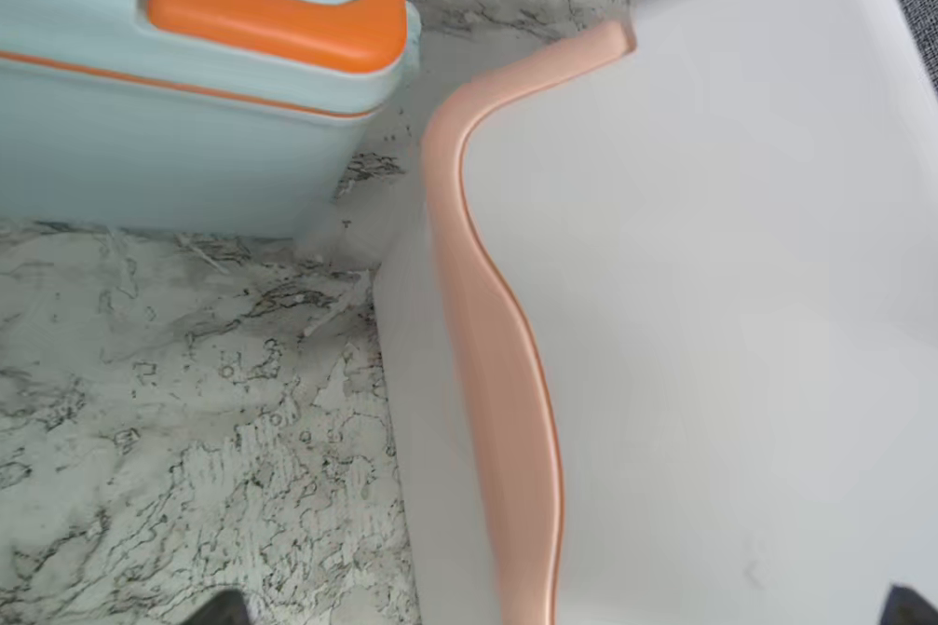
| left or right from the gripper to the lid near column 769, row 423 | right |
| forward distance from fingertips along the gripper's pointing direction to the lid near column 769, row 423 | 6.0 cm |
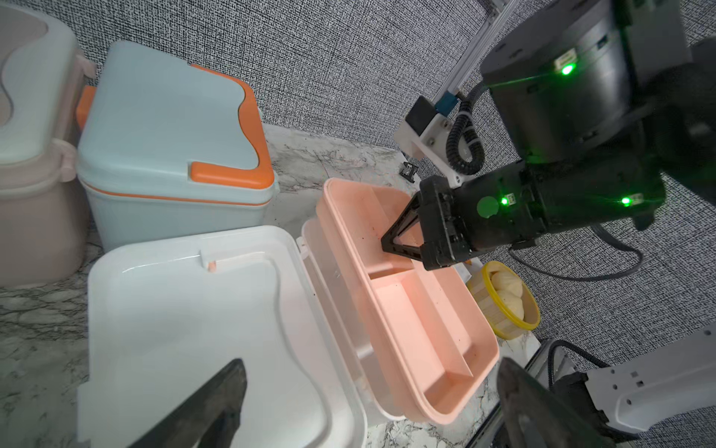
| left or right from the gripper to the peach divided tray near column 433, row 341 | right |
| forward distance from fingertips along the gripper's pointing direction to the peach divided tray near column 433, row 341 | 13.7 cm |
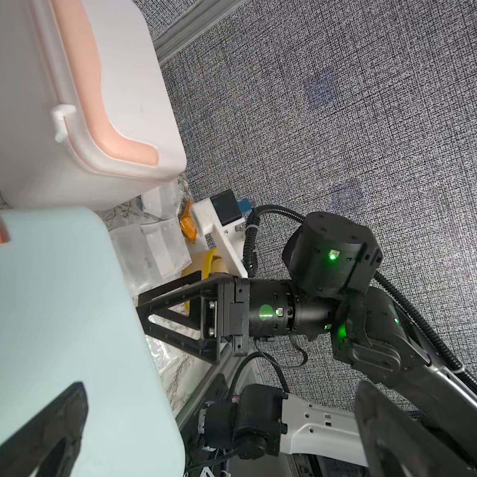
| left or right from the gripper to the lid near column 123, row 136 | left |
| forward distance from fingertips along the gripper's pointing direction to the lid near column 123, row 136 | 19.2 cm |
